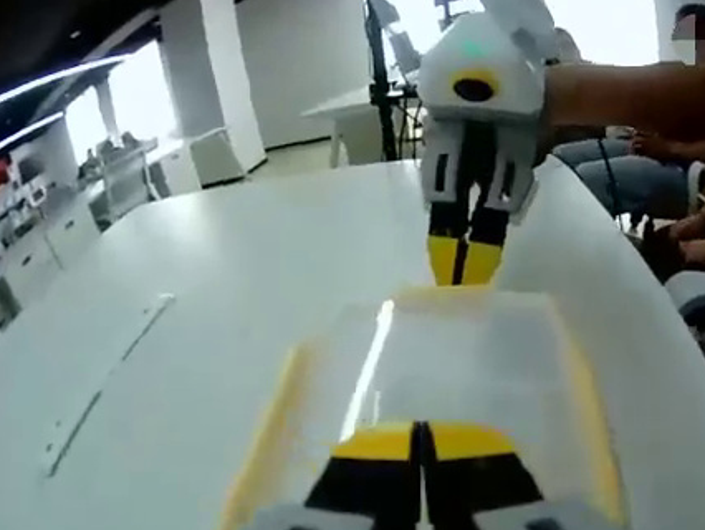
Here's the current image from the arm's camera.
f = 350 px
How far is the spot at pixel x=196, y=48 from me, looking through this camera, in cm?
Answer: Roughly 336.0cm.
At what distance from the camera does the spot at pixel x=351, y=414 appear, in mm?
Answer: Roughly 229mm.
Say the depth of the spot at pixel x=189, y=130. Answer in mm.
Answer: Roughly 3957mm.
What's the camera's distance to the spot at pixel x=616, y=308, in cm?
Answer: Roughly 23.7cm.
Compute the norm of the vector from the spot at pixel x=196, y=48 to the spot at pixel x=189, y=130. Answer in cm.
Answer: Roughly 105.9cm.
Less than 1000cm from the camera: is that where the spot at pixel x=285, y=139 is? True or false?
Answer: True.
